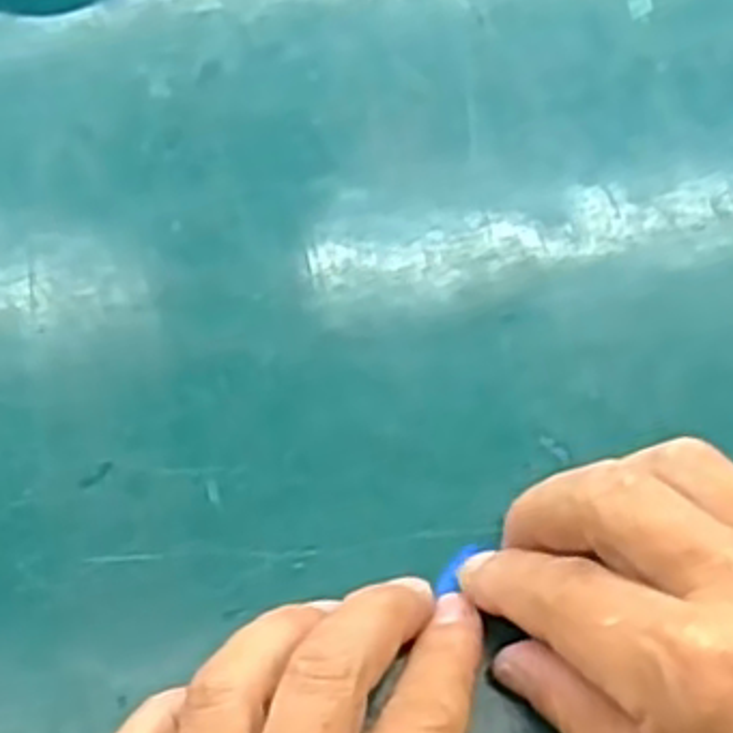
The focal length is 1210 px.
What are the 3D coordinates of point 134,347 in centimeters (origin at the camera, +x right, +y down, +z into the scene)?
(-7.0, -0.5, 36.5)

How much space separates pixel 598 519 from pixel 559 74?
0.576 feet

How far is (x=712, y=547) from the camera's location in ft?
0.91

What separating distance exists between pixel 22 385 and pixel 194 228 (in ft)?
0.24

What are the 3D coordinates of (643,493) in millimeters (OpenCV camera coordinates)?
(65, 30, 289)

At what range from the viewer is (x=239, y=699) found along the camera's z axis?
0.954 feet

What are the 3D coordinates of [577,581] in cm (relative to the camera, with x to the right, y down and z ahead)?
(5.0, 5.2, 29.0)

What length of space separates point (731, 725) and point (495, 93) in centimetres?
22.4

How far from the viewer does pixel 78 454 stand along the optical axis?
35.1 centimetres

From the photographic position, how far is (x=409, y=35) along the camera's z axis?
16.18 inches

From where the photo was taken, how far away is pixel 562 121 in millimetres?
401

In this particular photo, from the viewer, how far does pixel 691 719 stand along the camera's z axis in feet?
0.85

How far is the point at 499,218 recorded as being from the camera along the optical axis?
0.39 m

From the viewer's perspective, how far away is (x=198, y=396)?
14.16 inches

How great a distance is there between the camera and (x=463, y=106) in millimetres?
402

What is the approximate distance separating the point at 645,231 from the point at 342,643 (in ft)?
0.56
